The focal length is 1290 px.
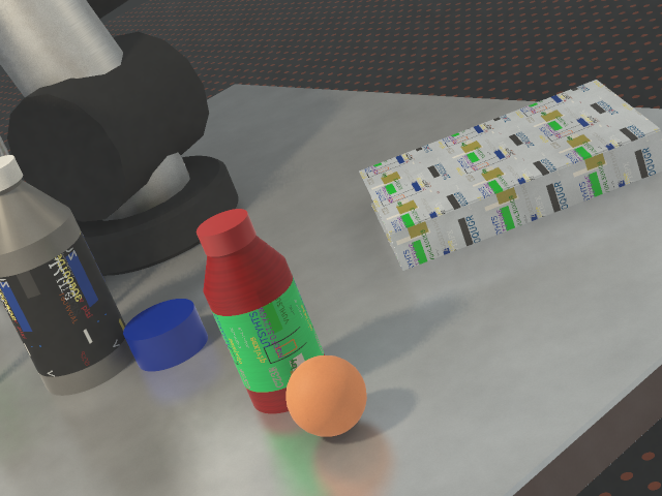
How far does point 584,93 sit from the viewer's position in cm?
92.2

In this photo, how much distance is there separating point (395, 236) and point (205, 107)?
27.5cm

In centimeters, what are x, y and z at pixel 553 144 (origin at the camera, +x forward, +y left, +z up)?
(86.0, -14.8, 6.9)

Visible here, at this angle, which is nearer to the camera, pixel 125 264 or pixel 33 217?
pixel 33 217

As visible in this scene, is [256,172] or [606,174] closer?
[606,174]

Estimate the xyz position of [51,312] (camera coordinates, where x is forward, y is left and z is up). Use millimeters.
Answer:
(816, 176, -41)

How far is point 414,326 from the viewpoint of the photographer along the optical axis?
2.505 ft

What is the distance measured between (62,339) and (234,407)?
140 mm

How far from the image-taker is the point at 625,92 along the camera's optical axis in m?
2.850

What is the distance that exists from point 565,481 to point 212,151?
656mm

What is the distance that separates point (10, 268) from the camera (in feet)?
2.636

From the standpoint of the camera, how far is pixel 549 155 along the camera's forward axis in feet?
2.773

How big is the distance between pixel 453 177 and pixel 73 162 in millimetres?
294

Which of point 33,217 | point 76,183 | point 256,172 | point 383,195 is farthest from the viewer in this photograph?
point 256,172

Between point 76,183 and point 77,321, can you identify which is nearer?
point 77,321

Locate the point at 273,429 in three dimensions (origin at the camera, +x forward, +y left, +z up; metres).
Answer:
(0.714, 0.032, -0.100)

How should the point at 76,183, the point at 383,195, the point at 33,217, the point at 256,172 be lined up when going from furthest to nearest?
the point at 256,172, the point at 76,183, the point at 383,195, the point at 33,217

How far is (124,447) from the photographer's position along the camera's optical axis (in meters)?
0.754

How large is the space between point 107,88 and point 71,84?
0.026m

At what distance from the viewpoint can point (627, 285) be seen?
2.360 feet

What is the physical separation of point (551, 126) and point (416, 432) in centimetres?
30.7

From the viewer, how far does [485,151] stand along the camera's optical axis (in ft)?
2.919

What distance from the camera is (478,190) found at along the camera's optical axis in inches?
32.86
